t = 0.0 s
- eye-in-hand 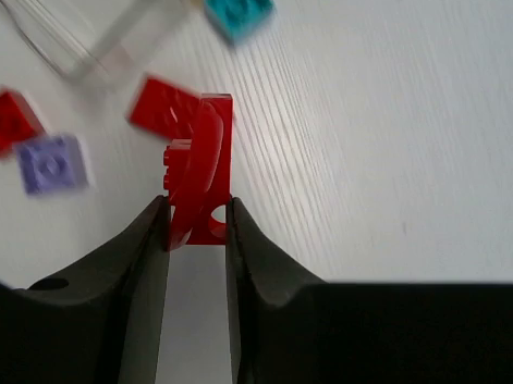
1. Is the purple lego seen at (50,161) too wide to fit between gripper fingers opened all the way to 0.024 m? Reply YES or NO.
YES.
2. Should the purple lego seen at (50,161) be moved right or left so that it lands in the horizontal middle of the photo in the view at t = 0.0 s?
right
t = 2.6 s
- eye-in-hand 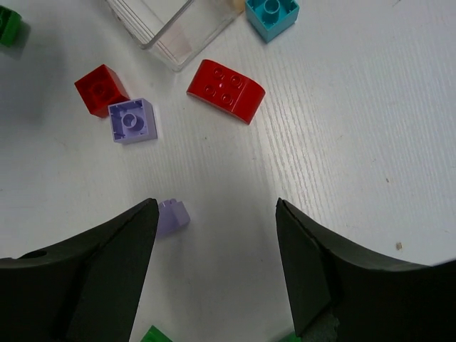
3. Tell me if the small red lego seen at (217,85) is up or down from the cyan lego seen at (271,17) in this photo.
down
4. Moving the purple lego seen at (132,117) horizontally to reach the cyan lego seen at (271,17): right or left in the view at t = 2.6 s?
right
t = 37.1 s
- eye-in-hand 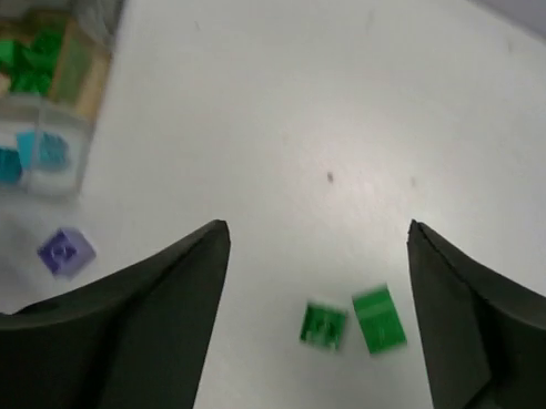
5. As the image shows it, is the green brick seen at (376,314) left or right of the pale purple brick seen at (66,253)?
right
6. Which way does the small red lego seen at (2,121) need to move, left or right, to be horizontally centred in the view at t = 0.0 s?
right
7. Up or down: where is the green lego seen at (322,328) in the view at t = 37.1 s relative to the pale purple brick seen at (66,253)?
down
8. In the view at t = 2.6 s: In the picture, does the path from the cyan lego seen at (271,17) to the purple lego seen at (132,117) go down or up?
down
